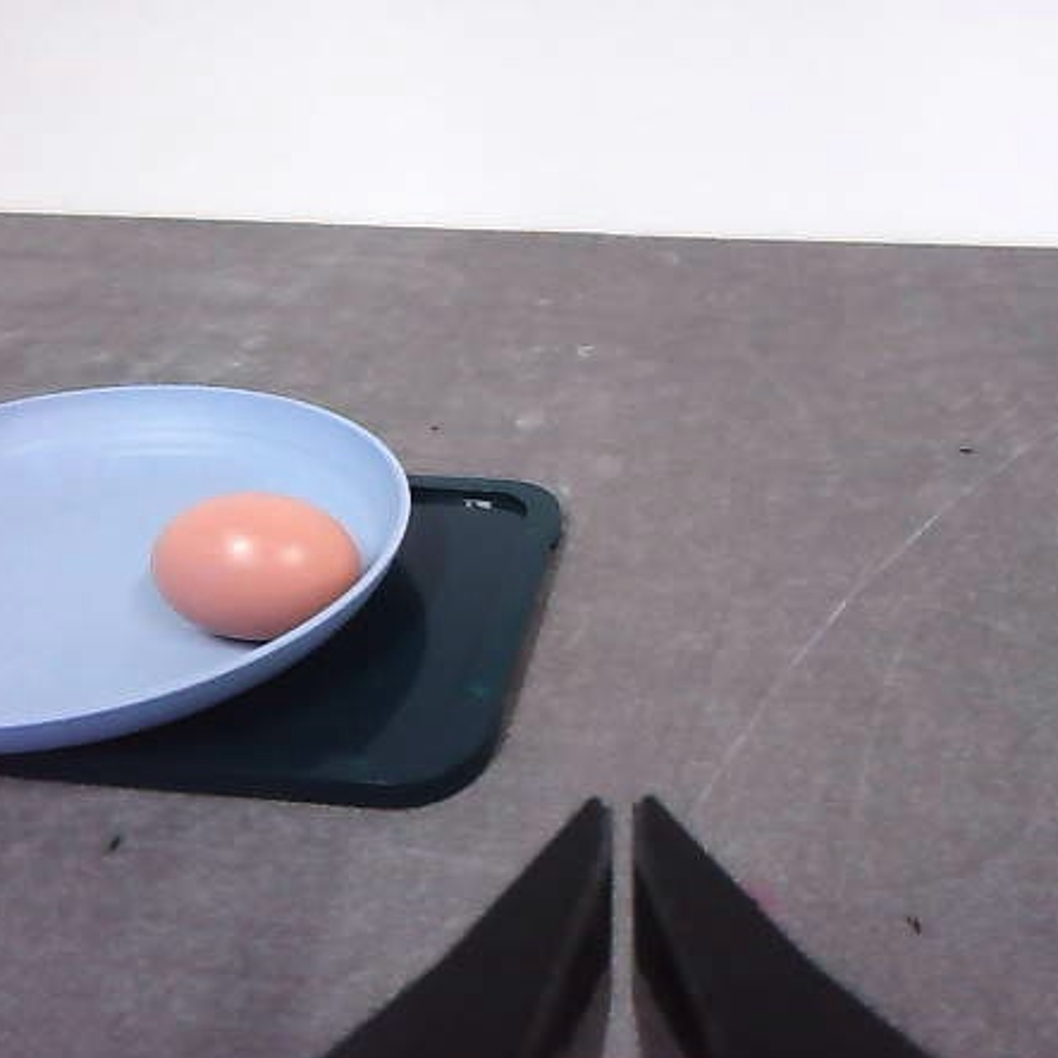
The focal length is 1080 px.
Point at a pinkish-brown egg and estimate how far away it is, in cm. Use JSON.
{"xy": [249, 567], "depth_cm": 30.3}
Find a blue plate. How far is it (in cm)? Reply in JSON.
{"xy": [5, 622], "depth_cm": 33.0}
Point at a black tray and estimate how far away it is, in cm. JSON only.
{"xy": [388, 717], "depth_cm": 30.3}
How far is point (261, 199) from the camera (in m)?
0.707
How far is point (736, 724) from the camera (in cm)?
31.0
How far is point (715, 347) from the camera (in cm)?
54.7
